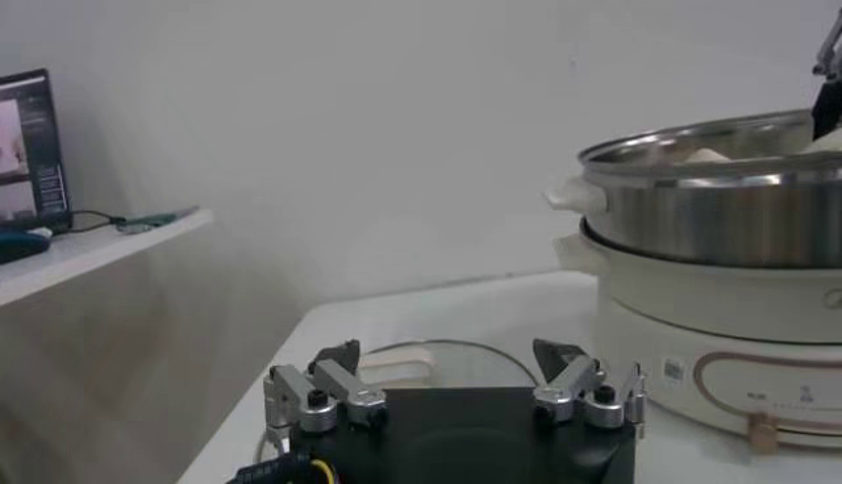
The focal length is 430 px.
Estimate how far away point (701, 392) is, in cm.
33.4
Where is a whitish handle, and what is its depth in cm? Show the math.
Position in the image: (580, 197)
Edge pixels: (545, 195), (605, 195)
Size in pixels = 605 - 545 = 60 px
Physical size ≈ 5.5 cm
Distance from the camera = focal length · physical size / size in pixels = 430 · 5.5 / 60 = 39.4 cm
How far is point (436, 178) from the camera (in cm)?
71.2
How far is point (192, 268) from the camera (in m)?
0.790
